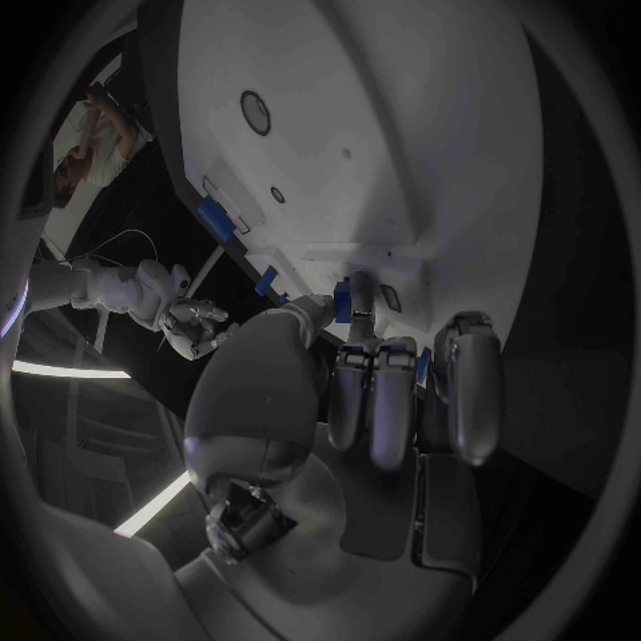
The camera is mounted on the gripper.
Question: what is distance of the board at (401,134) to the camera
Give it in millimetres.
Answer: ~49mm

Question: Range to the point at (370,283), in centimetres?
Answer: ~12.2cm

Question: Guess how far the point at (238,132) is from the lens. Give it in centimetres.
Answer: ~8.3cm

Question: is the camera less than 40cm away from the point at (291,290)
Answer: yep

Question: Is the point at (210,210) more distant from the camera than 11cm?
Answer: yep

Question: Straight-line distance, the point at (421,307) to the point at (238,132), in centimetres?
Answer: ~14.6cm

